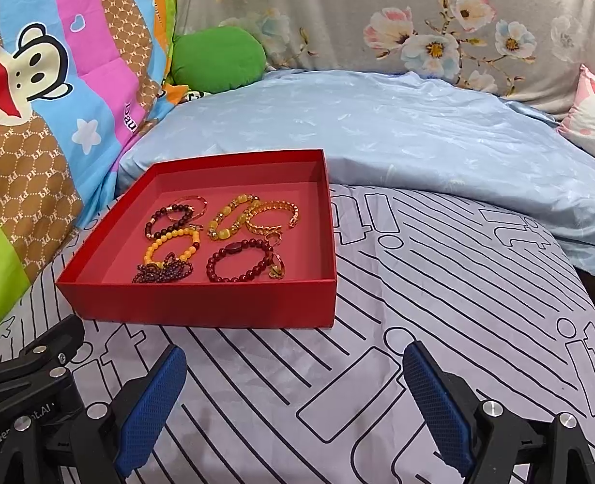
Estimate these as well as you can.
The camera sees the point at (240,351) at a depth of 20.3 cm.
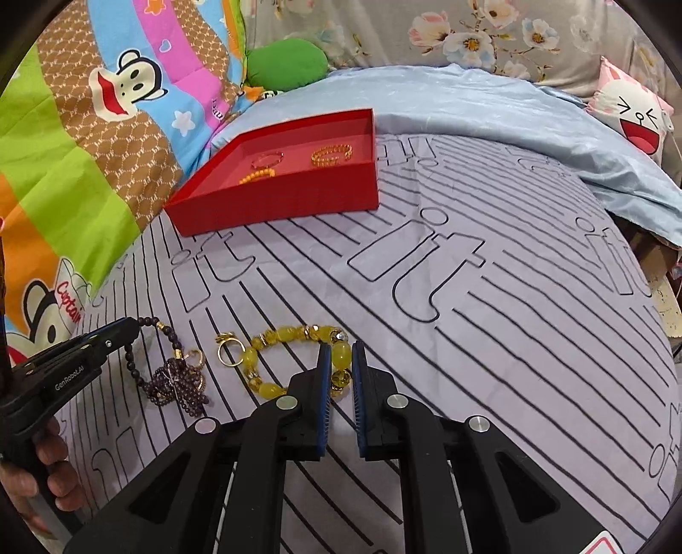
The camera sees the point at (367,204) at a depth of 23.5 cm.
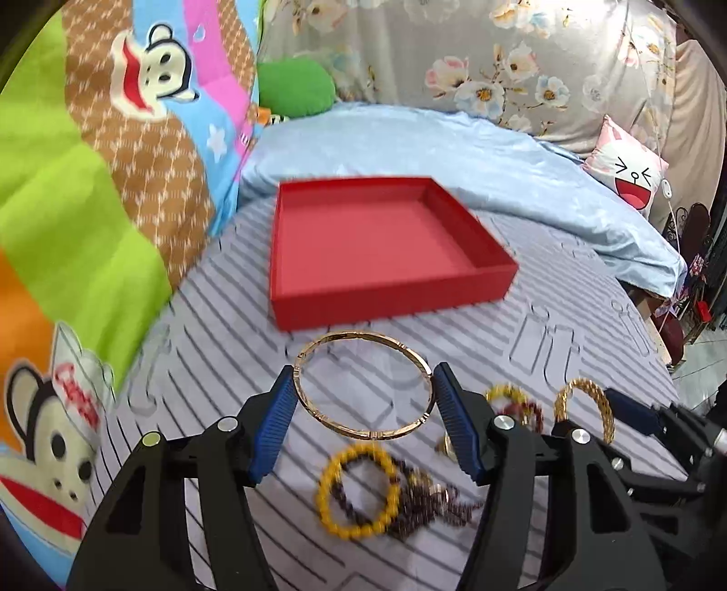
The camera sees the point at (240,266) at a depth of 30.9 cm.
